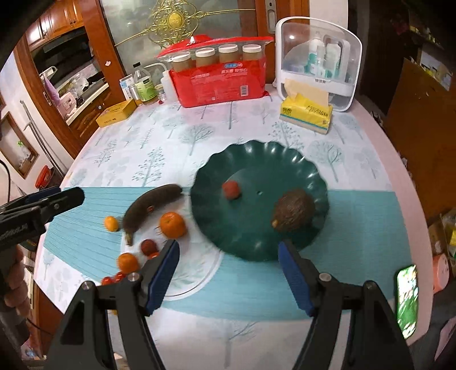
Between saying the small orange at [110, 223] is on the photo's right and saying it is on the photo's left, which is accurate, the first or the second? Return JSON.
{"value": "the second"}
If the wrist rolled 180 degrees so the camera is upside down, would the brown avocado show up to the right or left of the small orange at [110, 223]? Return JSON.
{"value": "left"}
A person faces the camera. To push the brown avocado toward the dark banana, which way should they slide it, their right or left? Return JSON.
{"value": "right"}
